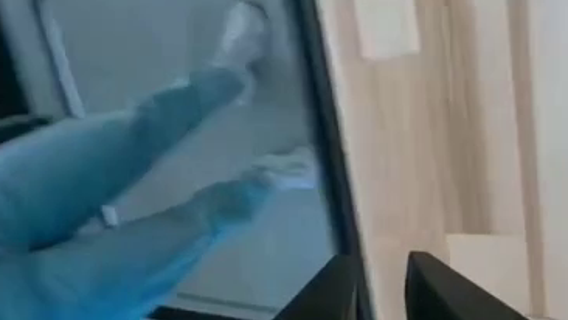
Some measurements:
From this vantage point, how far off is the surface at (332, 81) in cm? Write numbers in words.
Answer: twenty-nine centimetres
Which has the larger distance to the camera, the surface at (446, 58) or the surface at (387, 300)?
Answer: the surface at (387, 300)
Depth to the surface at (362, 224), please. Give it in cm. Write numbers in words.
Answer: thirty-one centimetres
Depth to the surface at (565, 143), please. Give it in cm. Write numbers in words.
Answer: twenty-three centimetres
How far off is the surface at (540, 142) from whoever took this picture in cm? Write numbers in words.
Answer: twenty-three centimetres
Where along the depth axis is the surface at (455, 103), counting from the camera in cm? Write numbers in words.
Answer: twenty-five centimetres
